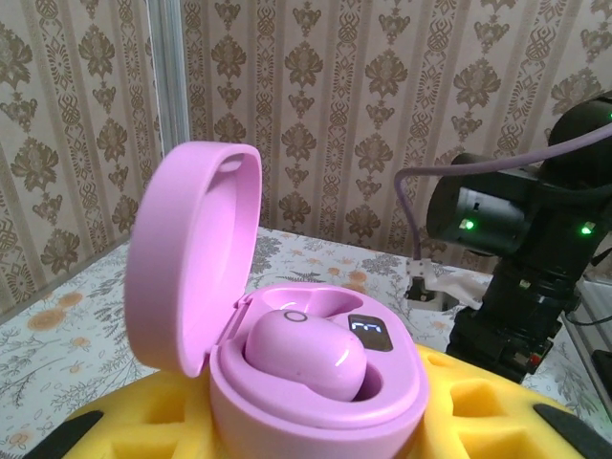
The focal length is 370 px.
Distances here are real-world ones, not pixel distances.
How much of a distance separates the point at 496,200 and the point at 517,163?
29 mm

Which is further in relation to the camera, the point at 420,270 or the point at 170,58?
the point at 170,58

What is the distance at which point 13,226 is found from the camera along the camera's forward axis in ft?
1.593

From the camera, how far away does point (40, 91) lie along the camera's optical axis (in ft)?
1.592

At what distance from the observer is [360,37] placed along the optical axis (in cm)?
59.2

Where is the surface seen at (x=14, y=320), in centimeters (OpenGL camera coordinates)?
(-36.7, -11.3, -45.9)

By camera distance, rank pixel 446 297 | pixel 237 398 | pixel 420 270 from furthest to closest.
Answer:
1. pixel 420 270
2. pixel 446 297
3. pixel 237 398

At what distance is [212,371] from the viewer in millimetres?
67

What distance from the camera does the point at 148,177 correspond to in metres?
0.727

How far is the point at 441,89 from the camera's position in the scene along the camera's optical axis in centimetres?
59.1

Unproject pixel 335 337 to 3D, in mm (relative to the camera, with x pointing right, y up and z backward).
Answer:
(5, -20, -68)

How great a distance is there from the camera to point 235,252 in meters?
0.112

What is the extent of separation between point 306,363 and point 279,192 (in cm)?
70.0

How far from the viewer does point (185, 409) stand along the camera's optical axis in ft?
0.221

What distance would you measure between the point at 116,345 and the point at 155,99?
1.537 ft

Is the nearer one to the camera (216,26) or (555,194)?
(555,194)

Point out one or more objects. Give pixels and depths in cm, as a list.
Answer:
- seated earbud [306, 355]: 6.5 cm
- pink charging case [316, 392]: 6.3 cm

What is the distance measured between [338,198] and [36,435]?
1.809 ft
